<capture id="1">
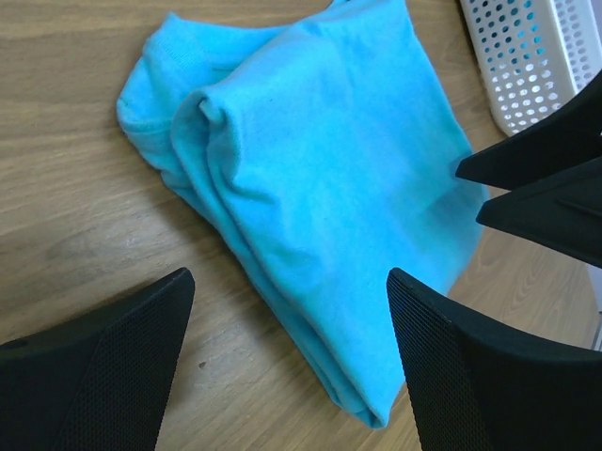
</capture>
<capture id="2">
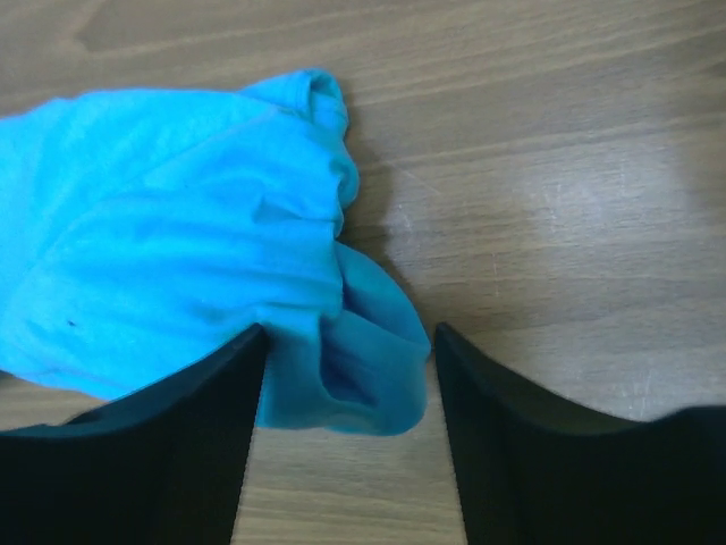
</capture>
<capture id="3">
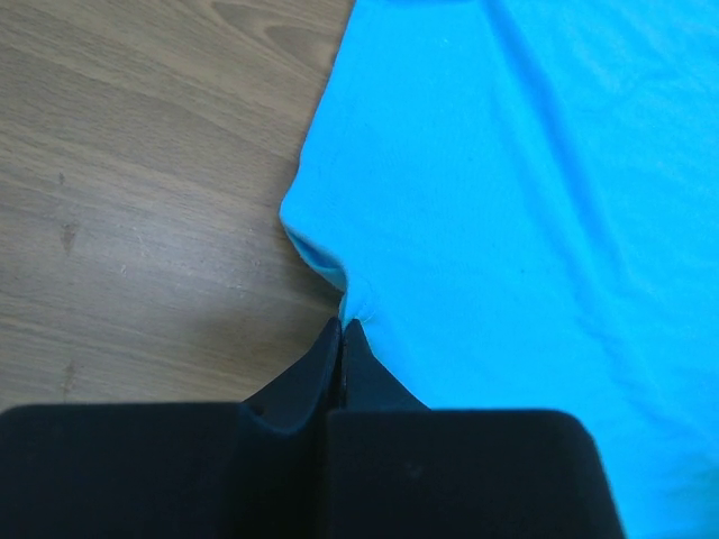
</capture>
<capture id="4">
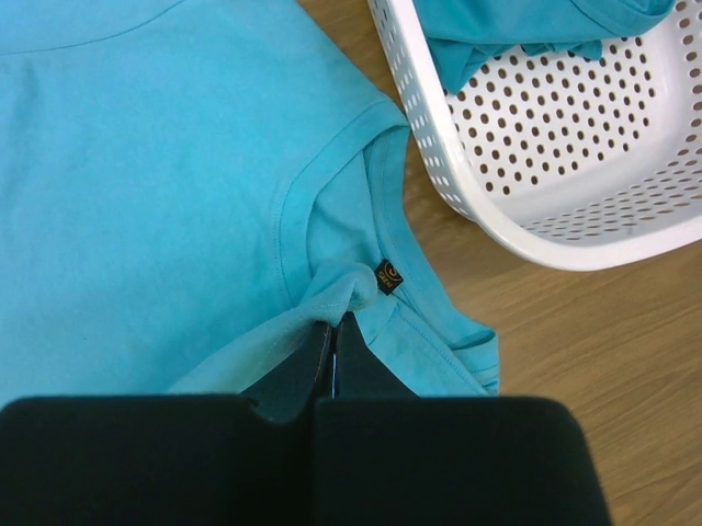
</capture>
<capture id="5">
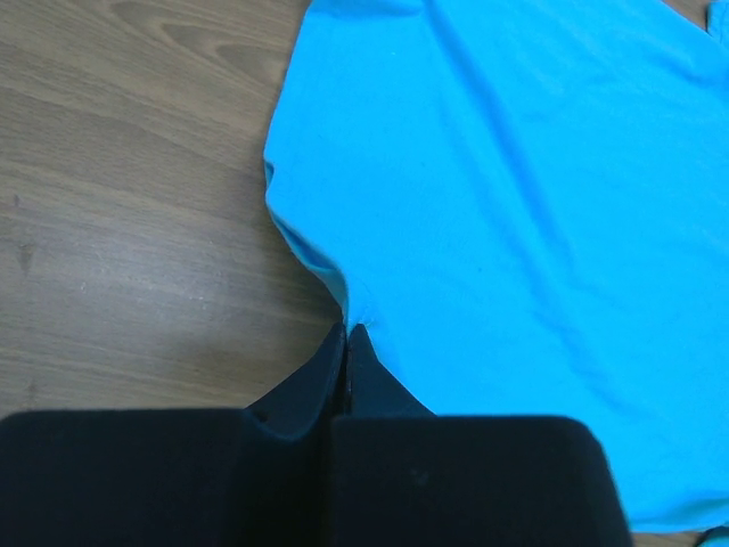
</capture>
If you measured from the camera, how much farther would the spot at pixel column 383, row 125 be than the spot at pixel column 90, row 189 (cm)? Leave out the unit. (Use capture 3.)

4.7

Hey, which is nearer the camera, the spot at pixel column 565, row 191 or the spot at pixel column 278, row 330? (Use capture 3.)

spot at pixel column 278, row 330

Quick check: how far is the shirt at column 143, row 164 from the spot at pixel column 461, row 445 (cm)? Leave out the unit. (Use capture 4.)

25.1

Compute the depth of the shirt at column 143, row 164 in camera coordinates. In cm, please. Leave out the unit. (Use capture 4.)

23.8

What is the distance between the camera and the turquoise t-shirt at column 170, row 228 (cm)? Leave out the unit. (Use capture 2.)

15.4

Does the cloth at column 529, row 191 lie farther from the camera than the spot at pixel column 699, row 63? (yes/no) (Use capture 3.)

No

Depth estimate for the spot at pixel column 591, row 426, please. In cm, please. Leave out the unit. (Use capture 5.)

29.1

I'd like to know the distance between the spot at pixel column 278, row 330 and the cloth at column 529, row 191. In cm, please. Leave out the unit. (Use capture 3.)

17.1

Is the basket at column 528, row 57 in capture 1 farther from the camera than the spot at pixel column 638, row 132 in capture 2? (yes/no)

Yes

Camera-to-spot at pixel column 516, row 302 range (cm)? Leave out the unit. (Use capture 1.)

40.2

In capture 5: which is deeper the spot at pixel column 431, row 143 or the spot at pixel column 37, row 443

spot at pixel column 431, row 143

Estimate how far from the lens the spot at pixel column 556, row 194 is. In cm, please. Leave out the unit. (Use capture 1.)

17.9

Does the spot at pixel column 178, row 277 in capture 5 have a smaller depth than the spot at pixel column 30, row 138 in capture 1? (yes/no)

No

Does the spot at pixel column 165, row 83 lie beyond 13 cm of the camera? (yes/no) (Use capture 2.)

Yes

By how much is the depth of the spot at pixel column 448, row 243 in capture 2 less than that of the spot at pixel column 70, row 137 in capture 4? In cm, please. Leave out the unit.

5.1

